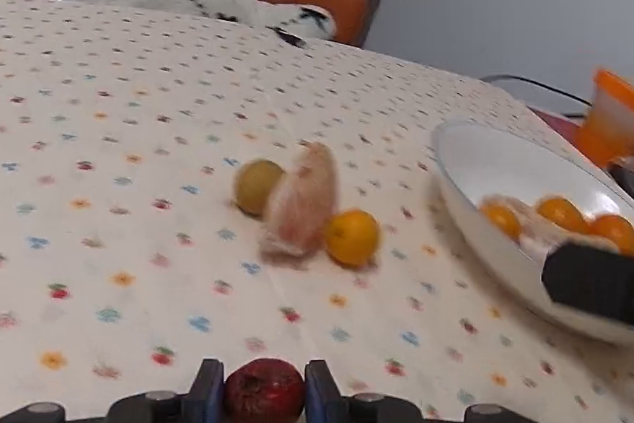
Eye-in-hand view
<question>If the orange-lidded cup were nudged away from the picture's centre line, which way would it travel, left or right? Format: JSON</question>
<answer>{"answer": "right"}</answer>
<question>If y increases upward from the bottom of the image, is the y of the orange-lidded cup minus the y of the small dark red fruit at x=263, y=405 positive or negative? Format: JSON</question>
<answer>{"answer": "positive"}</answer>
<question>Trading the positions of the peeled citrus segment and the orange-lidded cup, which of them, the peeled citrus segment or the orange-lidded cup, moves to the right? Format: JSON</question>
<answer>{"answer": "the peeled citrus segment"}</answer>
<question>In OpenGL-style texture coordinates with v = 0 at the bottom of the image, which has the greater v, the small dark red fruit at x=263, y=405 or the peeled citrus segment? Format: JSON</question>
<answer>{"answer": "the peeled citrus segment"}</answer>
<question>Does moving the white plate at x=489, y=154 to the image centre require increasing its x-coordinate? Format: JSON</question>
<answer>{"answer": "no"}</answer>
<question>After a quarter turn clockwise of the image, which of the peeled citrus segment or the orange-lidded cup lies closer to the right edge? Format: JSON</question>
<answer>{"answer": "the orange-lidded cup"}</answer>
